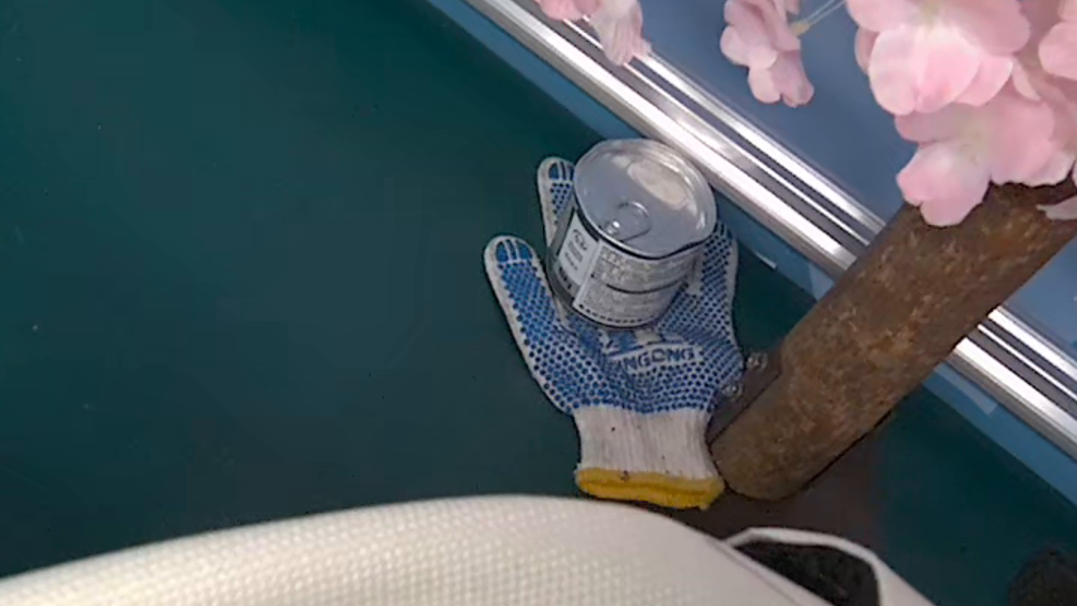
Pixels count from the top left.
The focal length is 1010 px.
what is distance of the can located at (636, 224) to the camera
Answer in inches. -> 21.2 inches
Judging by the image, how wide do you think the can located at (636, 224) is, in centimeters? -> 7.6 centimeters
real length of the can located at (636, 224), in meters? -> 0.108 meters
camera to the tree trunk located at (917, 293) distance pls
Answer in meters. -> 0.390 meters
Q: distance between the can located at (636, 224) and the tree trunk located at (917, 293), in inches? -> 6.9 inches
